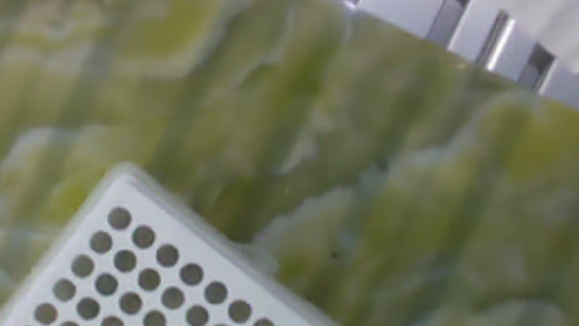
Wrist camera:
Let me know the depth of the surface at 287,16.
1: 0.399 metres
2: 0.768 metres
1
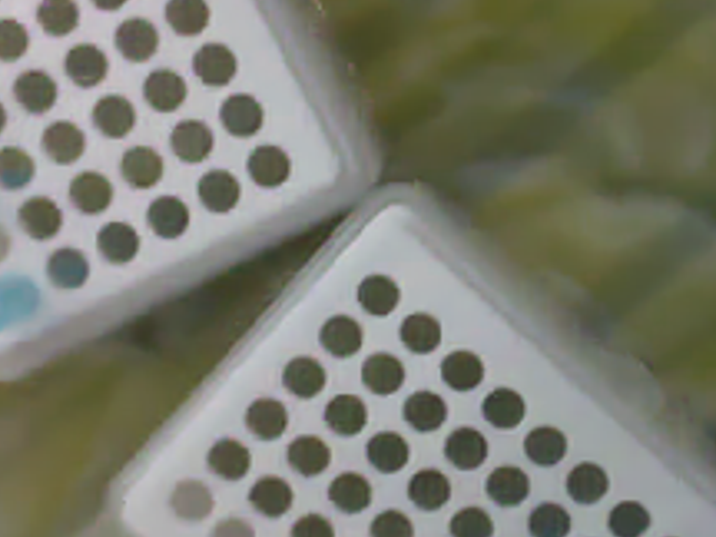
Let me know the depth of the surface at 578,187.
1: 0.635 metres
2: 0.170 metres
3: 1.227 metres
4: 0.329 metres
4
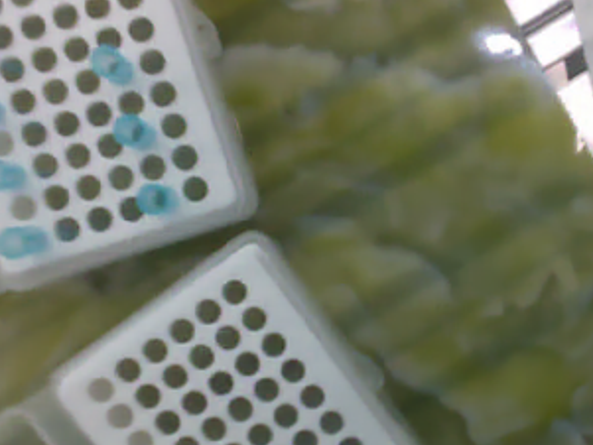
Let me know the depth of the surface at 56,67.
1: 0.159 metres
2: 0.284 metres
2
